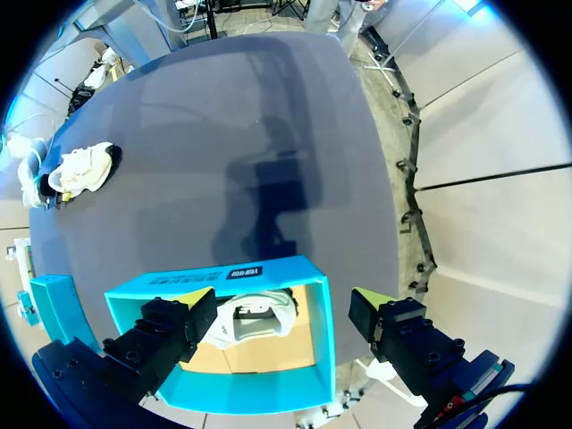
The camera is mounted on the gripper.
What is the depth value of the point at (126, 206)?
329 mm
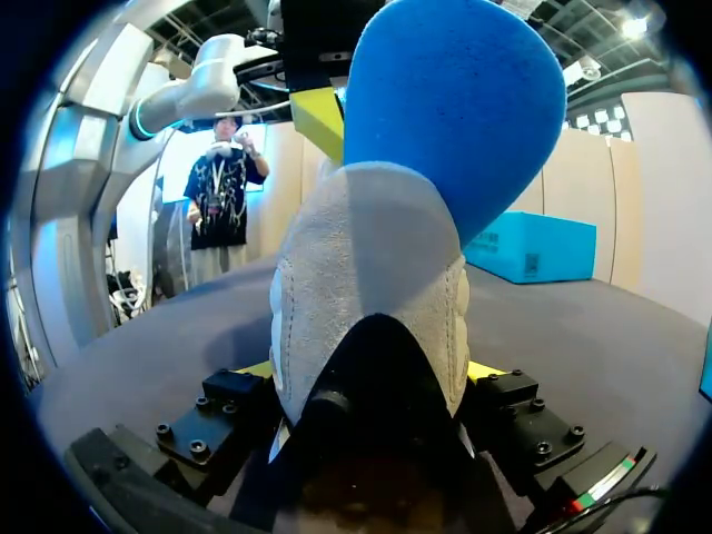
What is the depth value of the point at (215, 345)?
184 mm
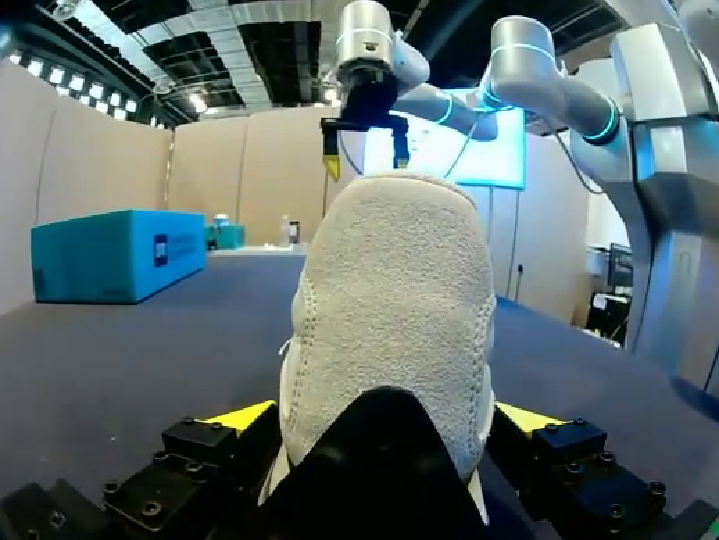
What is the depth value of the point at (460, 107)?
661 mm
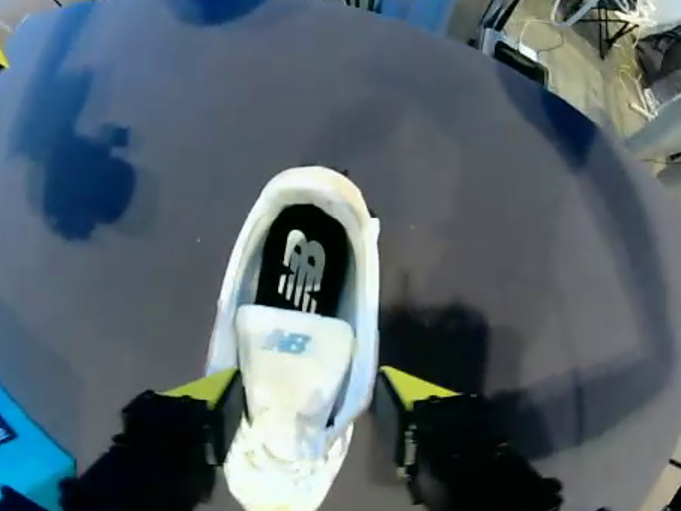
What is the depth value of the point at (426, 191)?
269 mm
